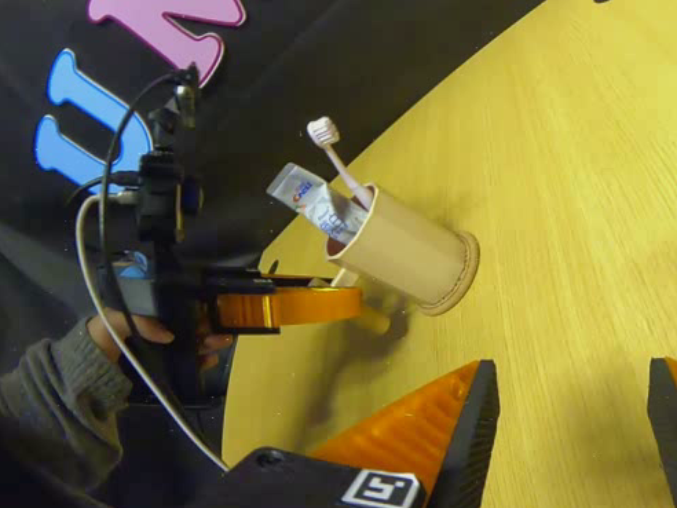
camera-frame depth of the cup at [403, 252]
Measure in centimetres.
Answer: 34.2 centimetres
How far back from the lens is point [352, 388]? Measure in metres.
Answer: 0.442 metres
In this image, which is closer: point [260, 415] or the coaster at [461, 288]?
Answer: the coaster at [461, 288]
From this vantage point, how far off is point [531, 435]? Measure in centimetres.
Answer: 22.4 centimetres
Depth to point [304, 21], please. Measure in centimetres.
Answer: 60.5 centimetres
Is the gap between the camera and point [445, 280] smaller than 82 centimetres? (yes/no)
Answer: yes
